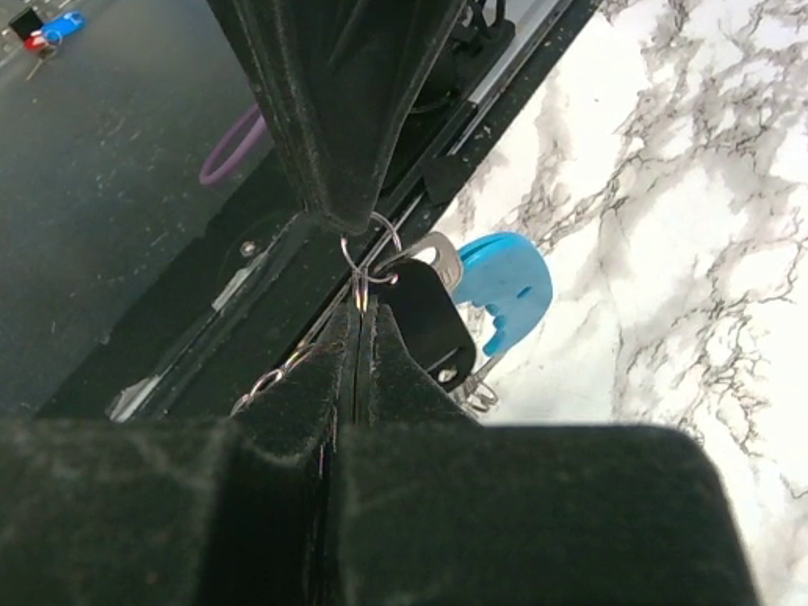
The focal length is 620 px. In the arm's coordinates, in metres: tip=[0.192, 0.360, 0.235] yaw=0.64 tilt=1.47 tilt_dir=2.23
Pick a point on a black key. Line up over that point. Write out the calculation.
Black key: pixel (434, 331)
Going straight down, the gripper lands at: (454, 502)
Offset right in the picture ≈ 0.014 m (measured in the arm's xy plane; from this camera angle, the point appears left of the landing spot)
Offset up in the picture ≈ 0.004 m
Picture right, in the arm's axes = (cos(yaw), sin(yaw)) = (cos(0.64), sin(0.64)) = (0.802, 0.597)
Picture up, in the arm's axes = (-sin(yaw), cos(yaw)) = (-0.597, 0.802)
Move = offset right × picture right + offset up × picture up = 0.014 × (0.802, 0.597) + 0.004 × (-0.597, 0.802) = (0.009, 0.012) m
Target = tip + move = (0.192, 0.360) + (0.009, 0.012) = (0.201, 0.372) m
Length of the move = √(0.009² + 0.012²) = 0.015 m
Lined up before the move (within 0.02 m)? 0.015 < 0.02, so yes
